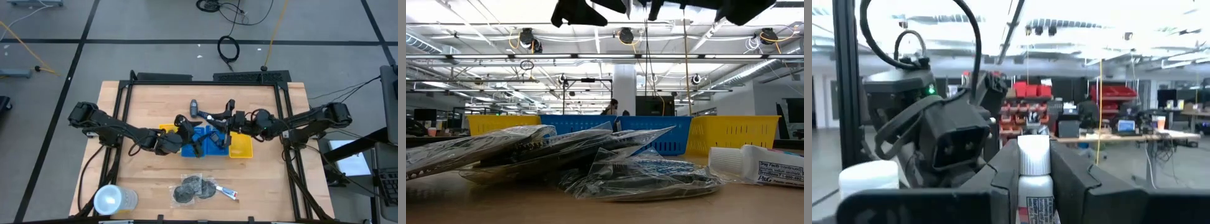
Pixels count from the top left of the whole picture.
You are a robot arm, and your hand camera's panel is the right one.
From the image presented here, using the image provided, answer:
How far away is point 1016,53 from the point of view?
4.83 m

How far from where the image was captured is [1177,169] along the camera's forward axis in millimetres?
3259

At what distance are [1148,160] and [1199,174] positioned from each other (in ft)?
4.30

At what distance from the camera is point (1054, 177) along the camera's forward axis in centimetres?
8.7

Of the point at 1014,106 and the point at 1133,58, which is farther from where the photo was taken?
the point at 1133,58

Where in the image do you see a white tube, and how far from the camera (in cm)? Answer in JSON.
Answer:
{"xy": [1034, 177], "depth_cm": 9.0}

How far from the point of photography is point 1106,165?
3.50 meters

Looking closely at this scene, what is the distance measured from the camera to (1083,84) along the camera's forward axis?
16.175ft

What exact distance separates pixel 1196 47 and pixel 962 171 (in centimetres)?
662.7

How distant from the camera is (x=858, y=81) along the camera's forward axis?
1.641 feet

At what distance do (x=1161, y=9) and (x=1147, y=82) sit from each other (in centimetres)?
186.2

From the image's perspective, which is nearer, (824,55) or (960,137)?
(960,137)

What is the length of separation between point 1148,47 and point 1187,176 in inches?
129.86

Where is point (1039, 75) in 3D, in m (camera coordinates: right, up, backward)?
(0.675, 0.933, -4.930)

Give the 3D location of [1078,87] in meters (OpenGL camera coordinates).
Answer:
(1.632, 0.627, -4.910)

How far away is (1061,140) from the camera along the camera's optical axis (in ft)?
6.97

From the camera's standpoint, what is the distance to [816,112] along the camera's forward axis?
14.518ft
